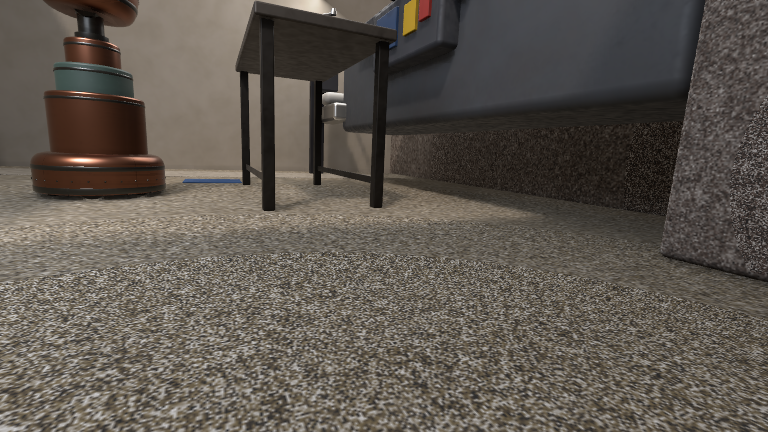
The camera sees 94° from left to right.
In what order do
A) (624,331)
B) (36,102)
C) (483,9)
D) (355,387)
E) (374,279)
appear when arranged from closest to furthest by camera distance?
(355,387) < (624,331) < (374,279) < (483,9) < (36,102)

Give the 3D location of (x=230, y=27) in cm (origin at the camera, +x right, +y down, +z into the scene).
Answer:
(-158.9, -195.2, 372.2)

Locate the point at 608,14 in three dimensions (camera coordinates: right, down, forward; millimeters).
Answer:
(735, -660, 1177)

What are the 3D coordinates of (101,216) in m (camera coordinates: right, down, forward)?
(-0.988, 0.002, 1.257)

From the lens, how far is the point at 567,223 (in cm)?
153.4

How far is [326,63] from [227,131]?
2.28 m

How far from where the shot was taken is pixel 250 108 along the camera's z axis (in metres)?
3.94

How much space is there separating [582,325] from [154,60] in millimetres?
4231

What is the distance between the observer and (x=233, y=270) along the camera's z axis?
2.529ft

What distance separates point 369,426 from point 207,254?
2.228 feet

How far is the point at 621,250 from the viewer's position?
1101 mm

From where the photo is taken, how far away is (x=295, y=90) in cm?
410.2

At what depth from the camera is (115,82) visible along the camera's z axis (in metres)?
1.66

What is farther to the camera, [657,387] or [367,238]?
[367,238]

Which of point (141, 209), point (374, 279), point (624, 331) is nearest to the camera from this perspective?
point (624, 331)

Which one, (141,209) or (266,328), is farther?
(141,209)

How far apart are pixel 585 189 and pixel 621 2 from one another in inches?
53.19

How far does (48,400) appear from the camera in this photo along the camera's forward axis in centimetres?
36.5

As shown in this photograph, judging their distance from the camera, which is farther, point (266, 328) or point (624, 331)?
point (624, 331)

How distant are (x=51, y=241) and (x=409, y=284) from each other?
0.93m

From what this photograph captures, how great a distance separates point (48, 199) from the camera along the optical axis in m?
1.55

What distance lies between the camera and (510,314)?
614mm

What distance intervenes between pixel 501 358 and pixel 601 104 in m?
1.12
